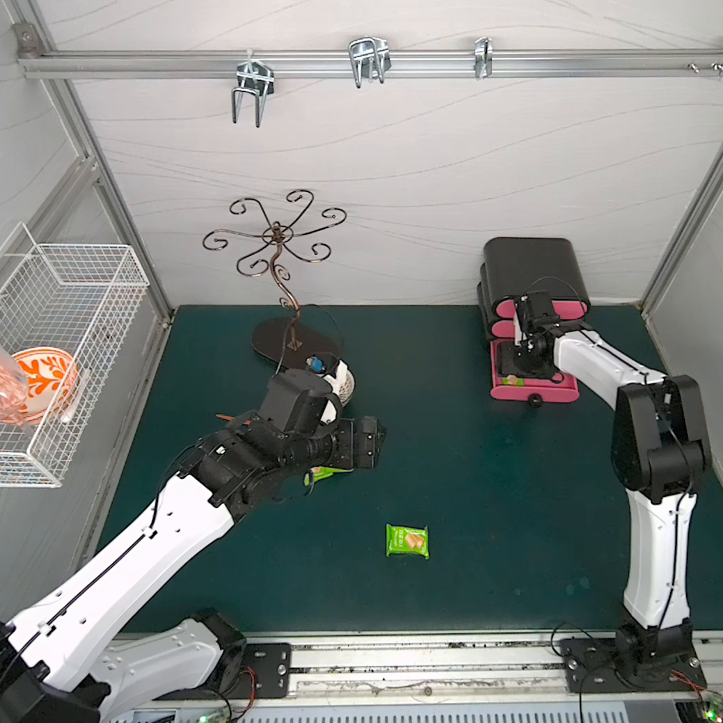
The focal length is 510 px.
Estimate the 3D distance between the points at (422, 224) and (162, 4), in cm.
59.1
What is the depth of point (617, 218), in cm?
109.6
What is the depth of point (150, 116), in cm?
92.5
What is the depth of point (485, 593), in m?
0.828
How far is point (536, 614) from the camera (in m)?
0.799
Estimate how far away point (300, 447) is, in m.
0.586
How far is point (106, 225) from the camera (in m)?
1.040
